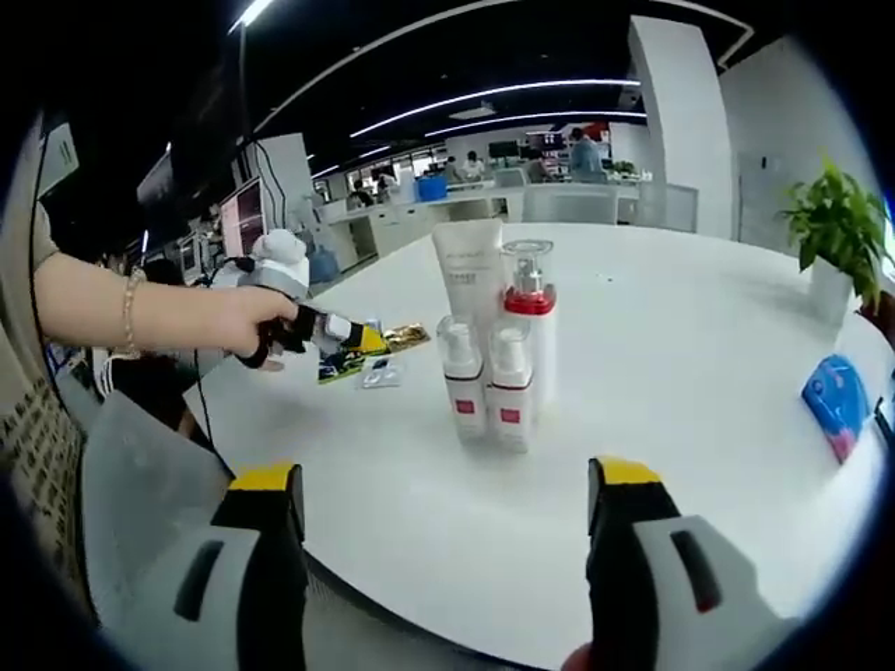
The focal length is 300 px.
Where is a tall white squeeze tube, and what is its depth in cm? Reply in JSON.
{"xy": [467, 245], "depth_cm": 22.2}
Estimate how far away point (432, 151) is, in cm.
502.1
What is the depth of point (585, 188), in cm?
101.5
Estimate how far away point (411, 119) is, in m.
4.35
